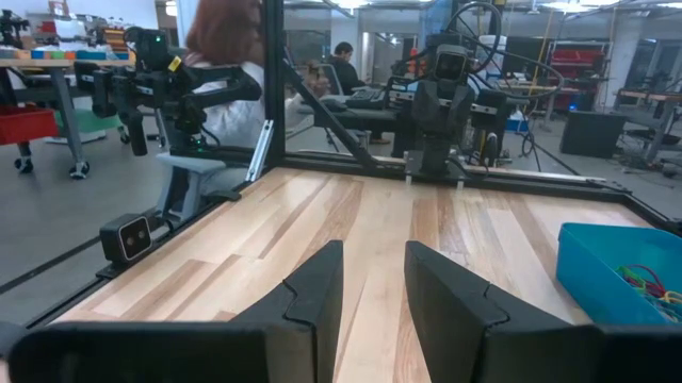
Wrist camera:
- pixel (541, 55) vs pixel (578, 185) nearer: pixel (578, 185)
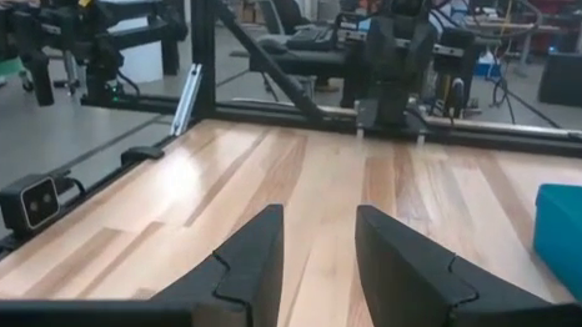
- pixel (209, 164) vs pixel (211, 71) nearer: pixel (209, 164)
